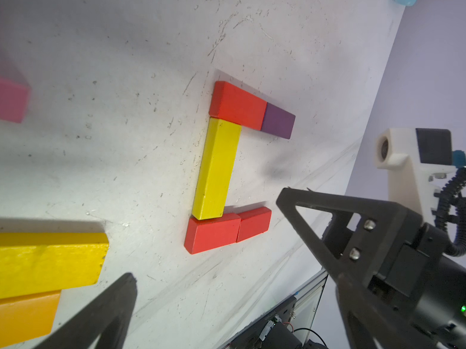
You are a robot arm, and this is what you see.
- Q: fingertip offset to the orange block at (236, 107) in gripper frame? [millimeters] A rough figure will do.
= left by 2, up by 54 and forward by 125
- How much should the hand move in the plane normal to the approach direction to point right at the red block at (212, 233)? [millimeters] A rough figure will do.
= left by 27 and down by 58
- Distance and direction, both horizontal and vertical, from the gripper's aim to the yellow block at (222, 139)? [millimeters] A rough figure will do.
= left by 14 and up by 30
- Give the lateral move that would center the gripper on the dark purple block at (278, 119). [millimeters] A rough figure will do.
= right by 45
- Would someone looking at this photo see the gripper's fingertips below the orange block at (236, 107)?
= yes
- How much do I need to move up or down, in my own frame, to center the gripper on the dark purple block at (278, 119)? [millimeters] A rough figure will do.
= up by 34
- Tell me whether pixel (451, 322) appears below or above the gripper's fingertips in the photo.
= below
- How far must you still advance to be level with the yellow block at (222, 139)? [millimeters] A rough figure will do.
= 112
